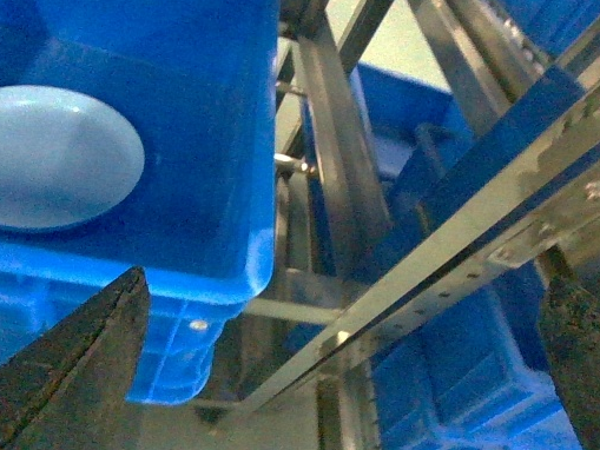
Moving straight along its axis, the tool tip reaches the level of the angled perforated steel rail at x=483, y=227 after 22cm.
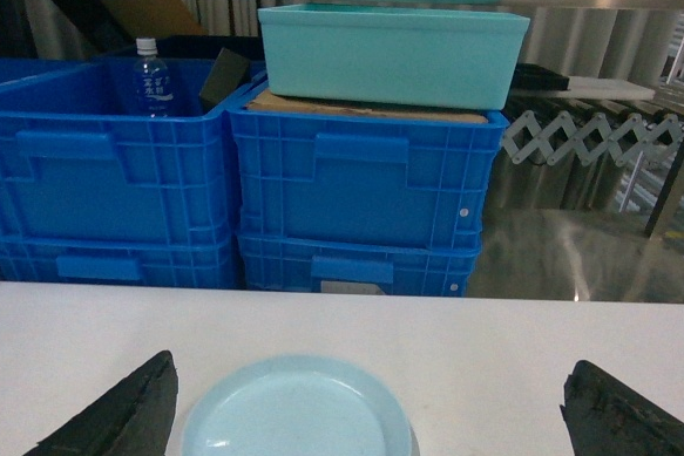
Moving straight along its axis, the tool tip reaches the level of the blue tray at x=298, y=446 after 18cm.
